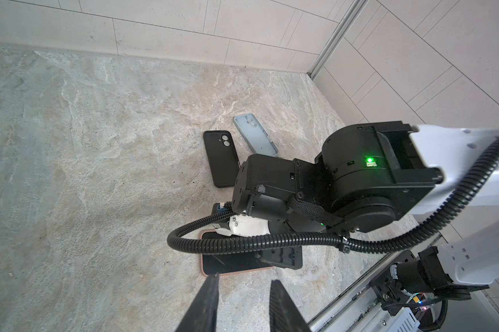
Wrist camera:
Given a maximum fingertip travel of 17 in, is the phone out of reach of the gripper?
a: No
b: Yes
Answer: a
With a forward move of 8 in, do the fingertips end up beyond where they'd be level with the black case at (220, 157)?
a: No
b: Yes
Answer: a
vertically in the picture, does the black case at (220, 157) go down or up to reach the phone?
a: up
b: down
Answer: b
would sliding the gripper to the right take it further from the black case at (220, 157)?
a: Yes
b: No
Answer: a
